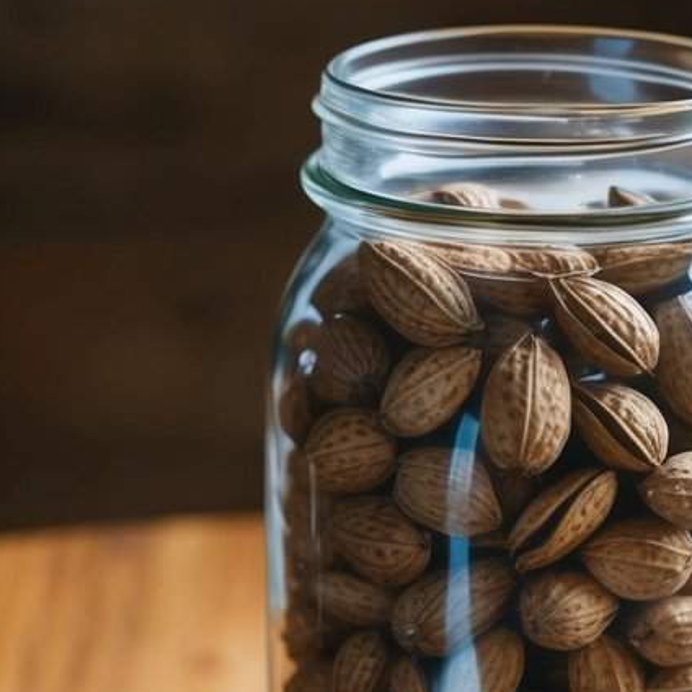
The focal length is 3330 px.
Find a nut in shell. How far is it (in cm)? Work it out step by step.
Position in the image: (526, 407)
Edges: (519, 470), (531, 333)
Size in the image = √((531 − 519)² + (470 − 333)²) = 138 px
True size ≈ 2.2 cm
Distance from the camera = focal length × true size / size in the image = 3330 × 2.2 / 138 = 53.1 cm
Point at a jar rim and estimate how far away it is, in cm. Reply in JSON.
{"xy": [544, 88], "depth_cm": 62.4}
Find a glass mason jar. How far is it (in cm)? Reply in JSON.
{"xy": [545, 544], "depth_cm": 53.8}
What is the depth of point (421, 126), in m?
0.557
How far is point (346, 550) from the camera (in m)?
0.551
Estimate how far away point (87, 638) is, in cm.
74.3
